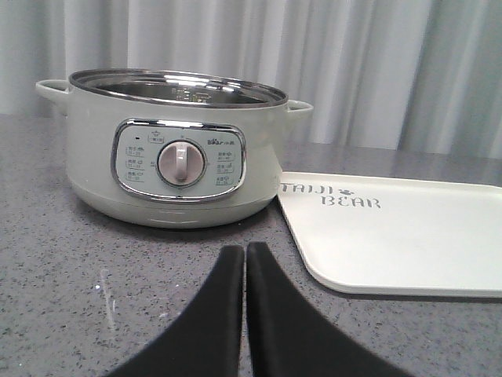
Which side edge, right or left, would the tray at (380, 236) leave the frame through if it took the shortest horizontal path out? Right.
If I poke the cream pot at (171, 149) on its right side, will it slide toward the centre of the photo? No.
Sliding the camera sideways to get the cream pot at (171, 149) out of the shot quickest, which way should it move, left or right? Right.
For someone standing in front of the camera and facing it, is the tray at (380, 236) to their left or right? Left.
